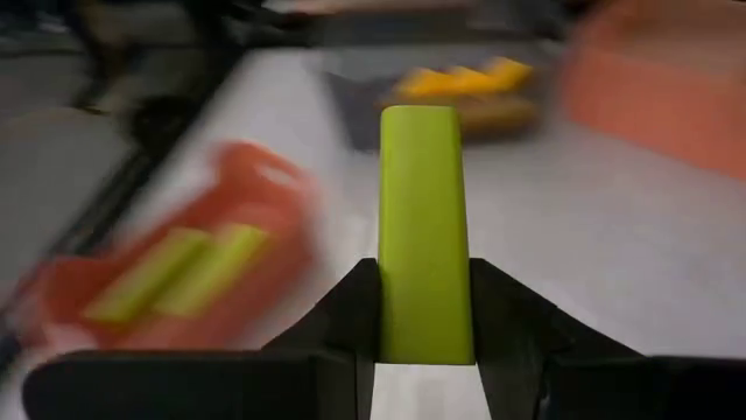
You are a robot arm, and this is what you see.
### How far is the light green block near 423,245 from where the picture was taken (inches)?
3.9 inches

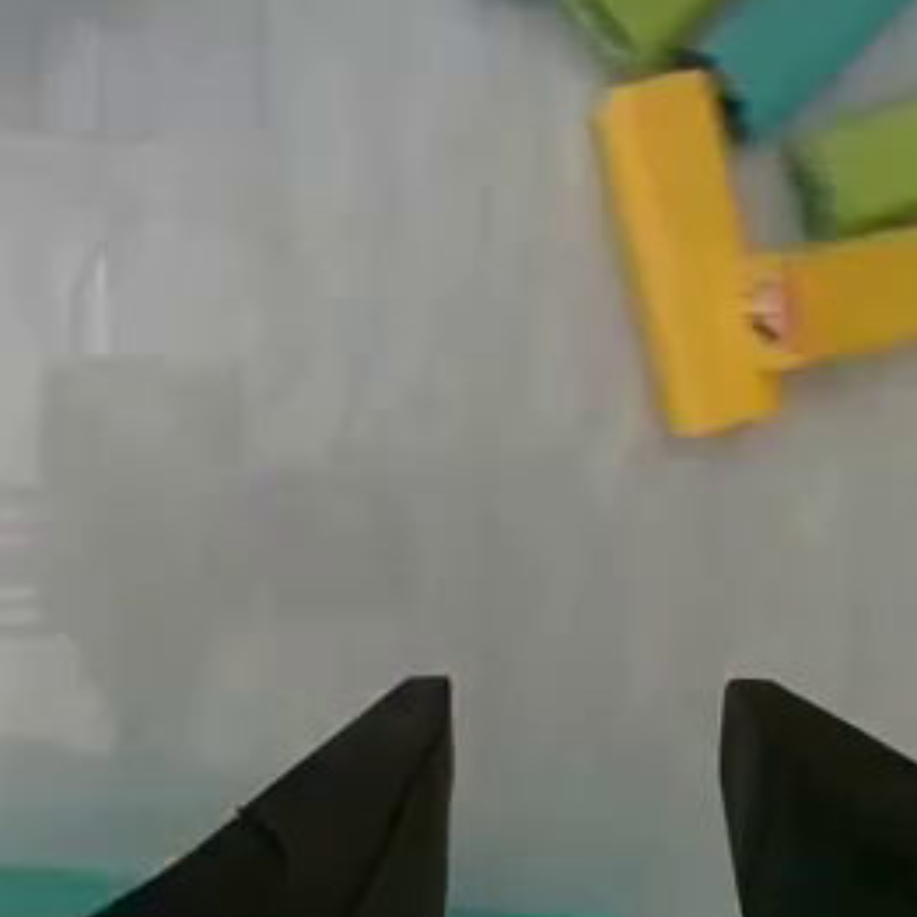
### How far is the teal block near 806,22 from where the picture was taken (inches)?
9.4 inches

